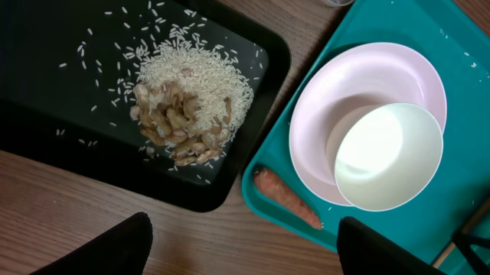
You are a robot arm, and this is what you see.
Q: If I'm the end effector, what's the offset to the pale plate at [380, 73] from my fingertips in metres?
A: Right: 0.147 metres, up: 0.017 metres, forward: 0.202 metres
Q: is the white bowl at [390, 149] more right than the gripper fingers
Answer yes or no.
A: Yes
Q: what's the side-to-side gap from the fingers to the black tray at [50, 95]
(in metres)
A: Left: 0.185 metres
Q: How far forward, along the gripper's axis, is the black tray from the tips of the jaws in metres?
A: Approximately 0.157 metres
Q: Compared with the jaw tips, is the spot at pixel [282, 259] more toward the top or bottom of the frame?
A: Bottom
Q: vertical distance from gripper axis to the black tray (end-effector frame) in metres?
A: Up: 0.006 metres
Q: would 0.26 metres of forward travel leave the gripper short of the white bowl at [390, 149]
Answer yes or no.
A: No
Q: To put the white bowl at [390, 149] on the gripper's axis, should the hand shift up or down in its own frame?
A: Down
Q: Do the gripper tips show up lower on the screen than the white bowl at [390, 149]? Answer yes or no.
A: Yes
